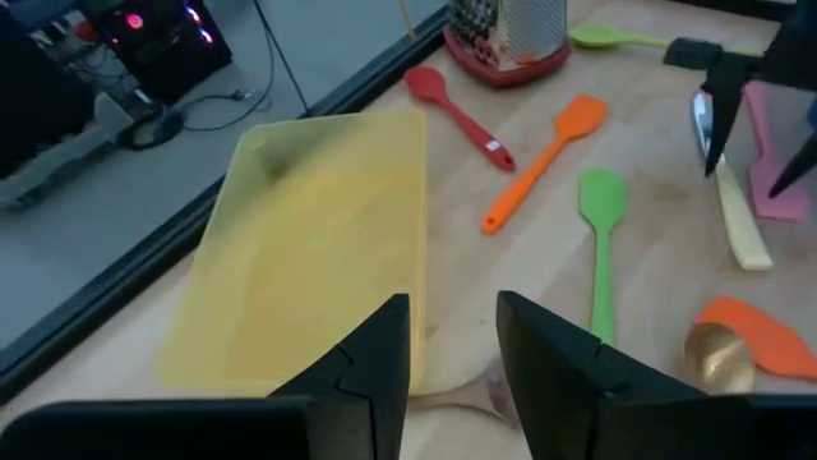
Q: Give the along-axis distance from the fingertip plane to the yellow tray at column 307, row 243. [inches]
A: Roughly 11.2 in.
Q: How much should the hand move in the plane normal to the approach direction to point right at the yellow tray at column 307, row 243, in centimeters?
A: Move 11.5 cm left and 9.3 cm down.
